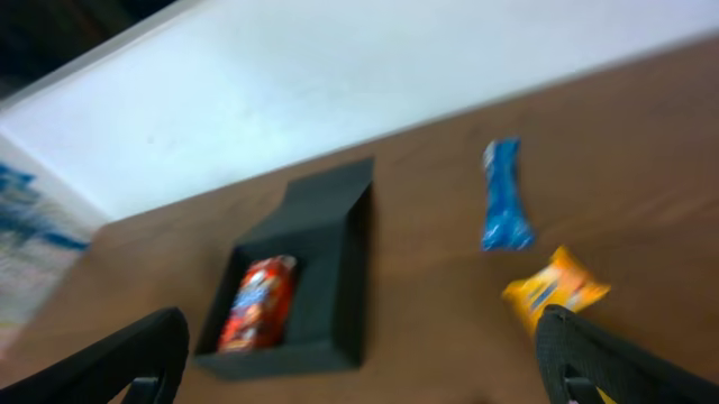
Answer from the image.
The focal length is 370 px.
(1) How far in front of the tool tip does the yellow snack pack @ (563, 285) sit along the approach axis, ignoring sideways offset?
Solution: around 246mm
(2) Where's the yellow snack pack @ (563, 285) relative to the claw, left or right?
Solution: right
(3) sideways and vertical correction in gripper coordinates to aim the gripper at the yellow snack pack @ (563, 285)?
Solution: 221mm to the right / 174mm down
